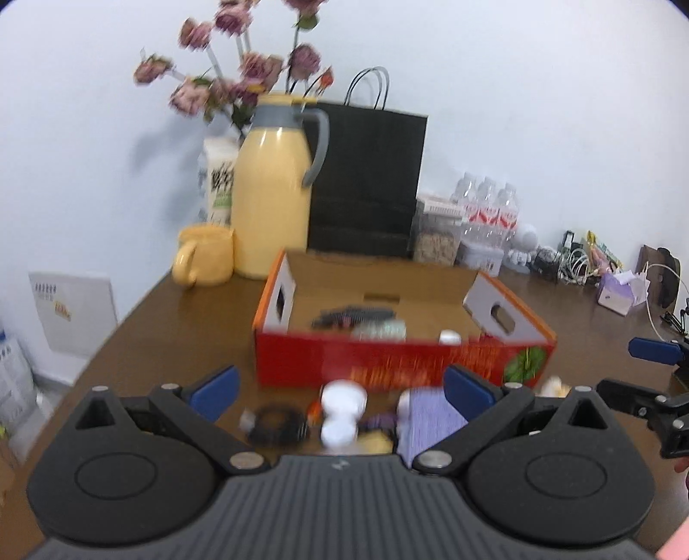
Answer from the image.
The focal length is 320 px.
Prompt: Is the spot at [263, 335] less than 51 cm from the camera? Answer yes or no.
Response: Yes

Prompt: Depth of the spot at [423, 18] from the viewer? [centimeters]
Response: 56.7

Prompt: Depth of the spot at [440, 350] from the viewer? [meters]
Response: 0.287

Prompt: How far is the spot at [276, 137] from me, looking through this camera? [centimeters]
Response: 46.6

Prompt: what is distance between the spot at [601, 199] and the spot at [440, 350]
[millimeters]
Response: 980

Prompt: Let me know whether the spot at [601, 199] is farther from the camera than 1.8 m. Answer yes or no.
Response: No

